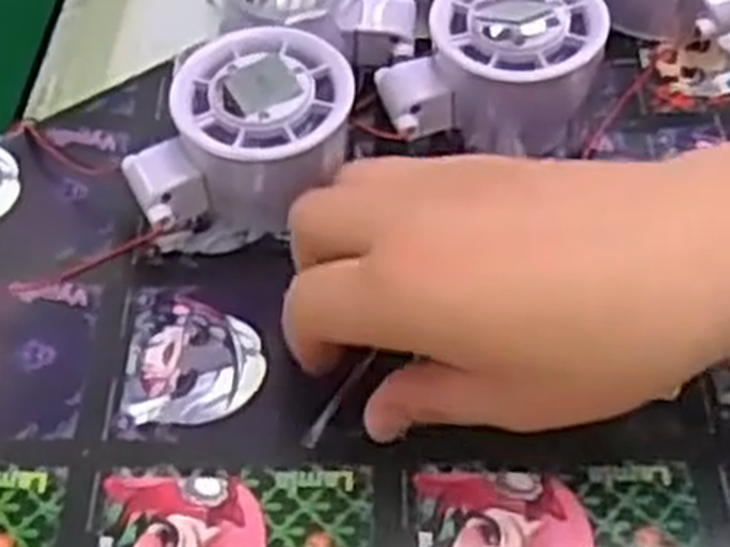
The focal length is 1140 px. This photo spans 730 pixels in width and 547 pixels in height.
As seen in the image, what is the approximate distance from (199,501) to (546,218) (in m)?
0.137

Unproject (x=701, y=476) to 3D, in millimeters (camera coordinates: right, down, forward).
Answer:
(98, 59, 338)

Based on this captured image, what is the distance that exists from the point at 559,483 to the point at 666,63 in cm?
18.5

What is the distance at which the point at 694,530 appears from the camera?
1.070 ft

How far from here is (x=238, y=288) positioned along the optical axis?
1.264 feet

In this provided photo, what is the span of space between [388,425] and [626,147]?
148 millimetres

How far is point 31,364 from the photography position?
1.209 feet

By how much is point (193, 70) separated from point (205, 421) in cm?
11.4

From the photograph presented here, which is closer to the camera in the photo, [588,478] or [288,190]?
[588,478]

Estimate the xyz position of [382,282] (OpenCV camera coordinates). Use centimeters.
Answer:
(0.5, 0.2, 29.9)

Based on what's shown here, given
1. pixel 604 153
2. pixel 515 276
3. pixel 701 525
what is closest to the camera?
pixel 515 276

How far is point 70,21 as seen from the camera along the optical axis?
0.488 meters

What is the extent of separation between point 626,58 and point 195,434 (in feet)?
0.730

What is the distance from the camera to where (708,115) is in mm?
425

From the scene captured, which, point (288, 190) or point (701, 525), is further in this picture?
point (288, 190)

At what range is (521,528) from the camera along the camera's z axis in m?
0.330

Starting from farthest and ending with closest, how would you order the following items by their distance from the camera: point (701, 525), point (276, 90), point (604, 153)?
point (604, 153) → point (276, 90) → point (701, 525)

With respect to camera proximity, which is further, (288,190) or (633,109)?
(633,109)

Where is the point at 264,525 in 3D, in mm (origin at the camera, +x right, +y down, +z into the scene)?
(-29, 73, 336)

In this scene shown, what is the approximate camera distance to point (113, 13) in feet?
1.580

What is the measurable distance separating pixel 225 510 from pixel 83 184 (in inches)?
5.26

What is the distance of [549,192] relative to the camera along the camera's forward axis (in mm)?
292

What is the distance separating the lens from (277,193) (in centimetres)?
37.8
